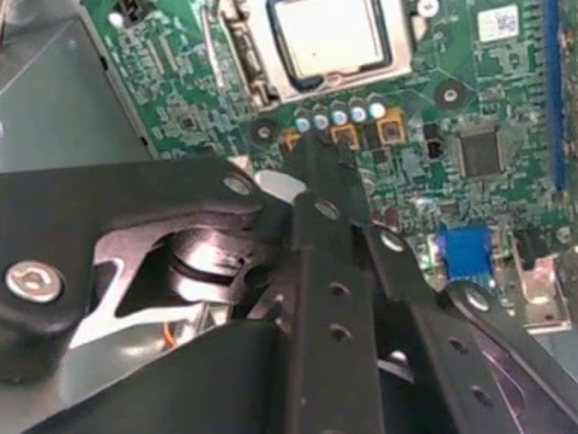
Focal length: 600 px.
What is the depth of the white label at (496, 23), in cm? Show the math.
Actual span ≈ 1.4 cm
Edges: (478, 27), (518, 20)
Span in the image = √((518 - 478)² + (27 - 20)²) = 41 px
Distance = focal length · actual span / span in the image = 600 · 1.4 / 41 = 20.5 cm
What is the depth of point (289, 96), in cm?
23.2
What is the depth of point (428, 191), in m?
0.261
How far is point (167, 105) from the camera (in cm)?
25.1
